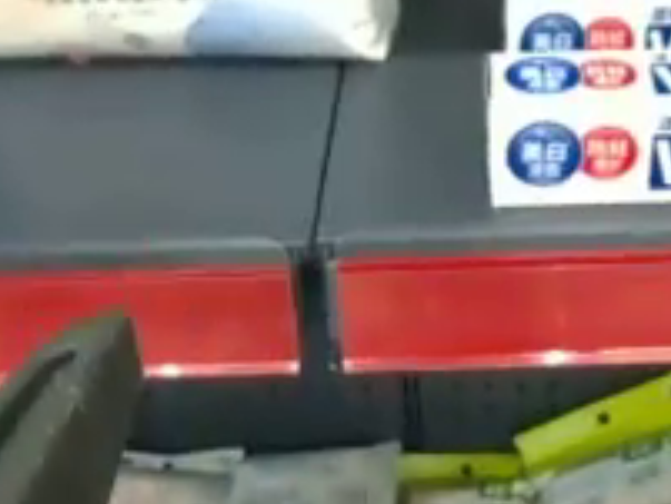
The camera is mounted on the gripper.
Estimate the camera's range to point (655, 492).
70.5 centimeters
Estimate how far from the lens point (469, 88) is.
45.9 centimeters
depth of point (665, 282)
35.2 centimeters
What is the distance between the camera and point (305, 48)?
48.4 centimeters
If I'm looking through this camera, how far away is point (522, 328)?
36.2 centimeters
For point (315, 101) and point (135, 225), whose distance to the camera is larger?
point (315, 101)
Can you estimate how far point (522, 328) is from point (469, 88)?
13.4 centimeters
